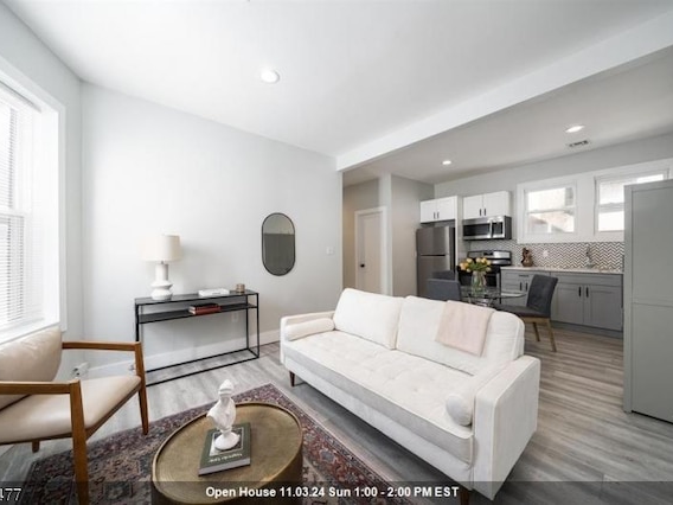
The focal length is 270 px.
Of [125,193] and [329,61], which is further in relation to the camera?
[125,193]

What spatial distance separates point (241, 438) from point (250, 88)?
275 centimetres

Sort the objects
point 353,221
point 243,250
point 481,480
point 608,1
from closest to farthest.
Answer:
1. point 481,480
2. point 608,1
3. point 243,250
4. point 353,221

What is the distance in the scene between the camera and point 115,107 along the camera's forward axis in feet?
8.49

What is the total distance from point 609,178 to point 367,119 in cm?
379

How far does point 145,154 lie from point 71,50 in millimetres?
880

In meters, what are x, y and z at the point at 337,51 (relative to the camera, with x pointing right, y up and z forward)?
(0.01, 1.54, 2.05)

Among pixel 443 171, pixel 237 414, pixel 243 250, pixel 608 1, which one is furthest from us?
pixel 443 171

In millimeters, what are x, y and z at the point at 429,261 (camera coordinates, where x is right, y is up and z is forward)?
(1856, -176, 5328)

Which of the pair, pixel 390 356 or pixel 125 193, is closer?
pixel 390 356

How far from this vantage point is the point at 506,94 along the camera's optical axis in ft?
7.98

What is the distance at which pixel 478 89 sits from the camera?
252 cm

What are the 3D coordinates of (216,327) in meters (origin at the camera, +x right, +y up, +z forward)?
(-1.44, -0.90, 3.19)

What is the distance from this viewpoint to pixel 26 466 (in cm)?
151

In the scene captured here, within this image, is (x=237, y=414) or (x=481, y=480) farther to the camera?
(x=237, y=414)

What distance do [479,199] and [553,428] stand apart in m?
4.14

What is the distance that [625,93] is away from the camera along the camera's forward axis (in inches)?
101

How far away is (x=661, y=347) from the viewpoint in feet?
6.23

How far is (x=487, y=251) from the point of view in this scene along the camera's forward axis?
5.15 meters

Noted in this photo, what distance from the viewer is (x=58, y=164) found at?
6.99ft

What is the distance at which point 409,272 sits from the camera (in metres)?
5.58

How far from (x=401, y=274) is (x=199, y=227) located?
378 centimetres

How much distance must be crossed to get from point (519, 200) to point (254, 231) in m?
4.56
